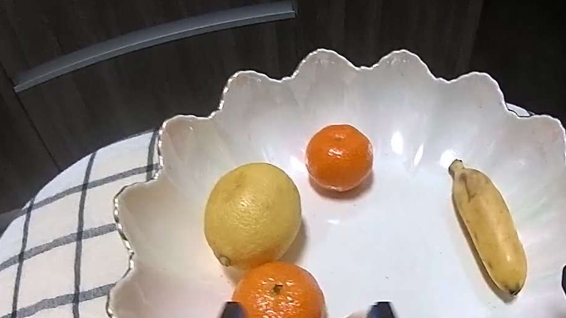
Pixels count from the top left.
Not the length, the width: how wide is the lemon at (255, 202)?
~2.1 inches.
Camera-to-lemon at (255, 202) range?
~7.6 inches.
